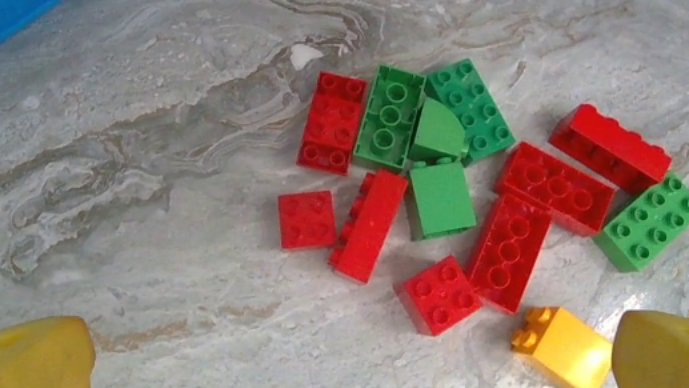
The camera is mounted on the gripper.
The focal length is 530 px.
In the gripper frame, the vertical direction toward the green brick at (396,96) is down.
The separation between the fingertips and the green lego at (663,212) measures 0.30 m.
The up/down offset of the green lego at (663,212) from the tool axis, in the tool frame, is 0.10 m down.
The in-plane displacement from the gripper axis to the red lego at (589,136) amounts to 0.15 m right and 0.06 m down.
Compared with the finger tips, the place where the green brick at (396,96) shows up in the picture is higher.
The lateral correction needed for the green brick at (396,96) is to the right.
